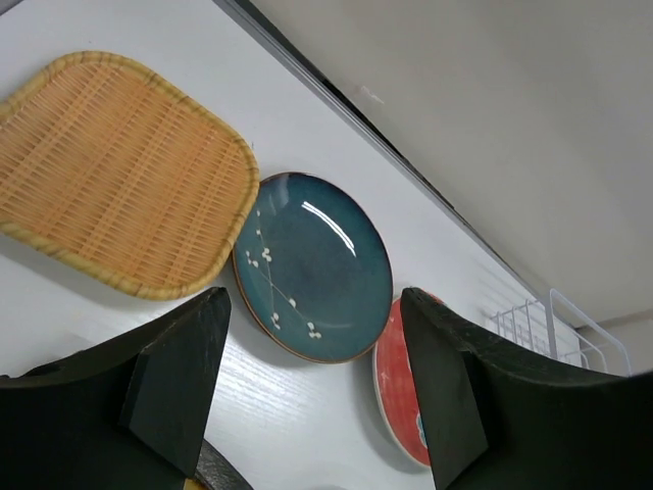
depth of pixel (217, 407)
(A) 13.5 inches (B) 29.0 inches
A
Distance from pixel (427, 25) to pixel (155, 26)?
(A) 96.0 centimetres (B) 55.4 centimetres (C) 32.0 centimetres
C
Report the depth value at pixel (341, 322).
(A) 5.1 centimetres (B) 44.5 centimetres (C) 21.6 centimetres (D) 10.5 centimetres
B
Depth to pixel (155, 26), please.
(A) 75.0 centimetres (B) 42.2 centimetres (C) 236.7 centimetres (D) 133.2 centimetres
B
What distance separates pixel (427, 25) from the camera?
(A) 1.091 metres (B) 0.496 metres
B
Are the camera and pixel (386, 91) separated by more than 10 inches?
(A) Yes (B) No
A
